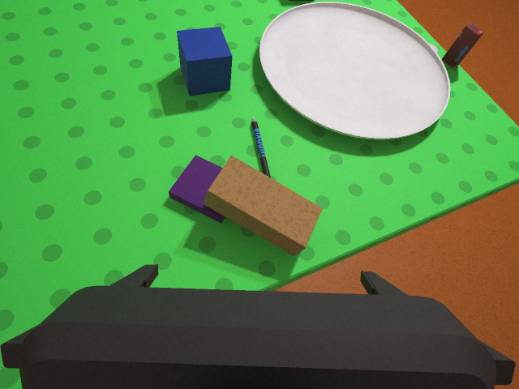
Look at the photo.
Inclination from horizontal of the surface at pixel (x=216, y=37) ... 0 deg
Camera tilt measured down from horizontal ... 60 deg
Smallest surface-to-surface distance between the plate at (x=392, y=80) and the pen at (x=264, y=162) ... 1.7 inches
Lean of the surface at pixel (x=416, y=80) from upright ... 84 deg
